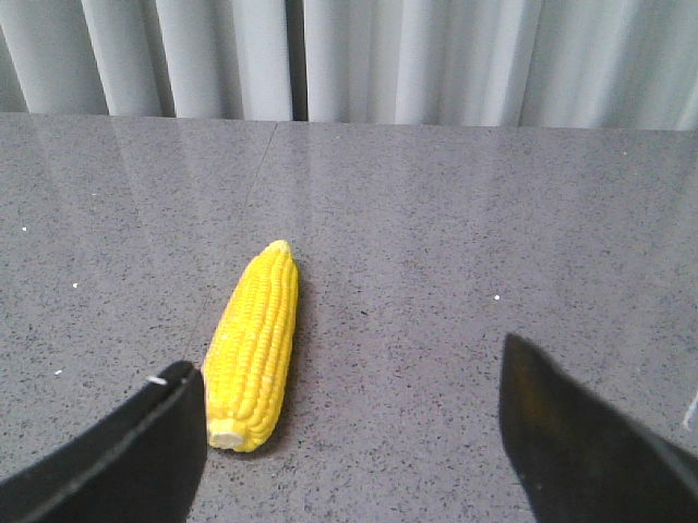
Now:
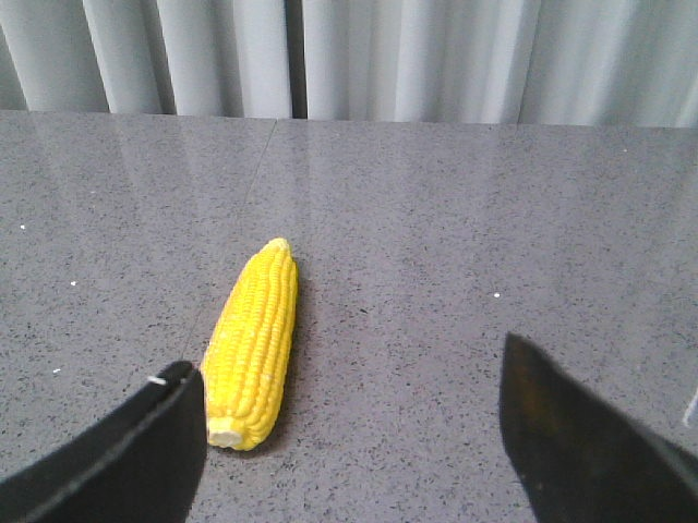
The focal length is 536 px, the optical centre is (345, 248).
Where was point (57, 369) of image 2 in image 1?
[58, 371]
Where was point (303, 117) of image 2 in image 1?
[304, 119]
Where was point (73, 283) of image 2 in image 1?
[75, 285]
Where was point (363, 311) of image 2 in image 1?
[364, 313]
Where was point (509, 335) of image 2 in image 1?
[510, 337]
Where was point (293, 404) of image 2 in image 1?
[294, 406]
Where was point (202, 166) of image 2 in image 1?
[203, 168]
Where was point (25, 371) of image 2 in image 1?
[27, 372]
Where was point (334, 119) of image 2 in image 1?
[334, 121]
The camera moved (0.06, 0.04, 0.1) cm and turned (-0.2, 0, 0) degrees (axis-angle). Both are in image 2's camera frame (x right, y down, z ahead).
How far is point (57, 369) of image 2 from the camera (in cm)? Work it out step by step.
Same point in image 1: (58, 371)
Lens distortion: small
Corrected for the turn = (58, 371) rotated by (0.2, 0, 0) degrees = (58, 369)
Parallax in x = 58 - 57 = 1 px, too small to triangulate
Depth ~ 36.0 cm
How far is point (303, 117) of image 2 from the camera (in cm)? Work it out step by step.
Same point in image 1: (304, 119)
Lens distortion: small
Corrected for the turn = (304, 119) rotated by (0.2, 0, 0) degrees = (304, 117)
Parallax in x = 304 - 303 = 1 px, too small to triangulate
Depth ~ 73.7 cm
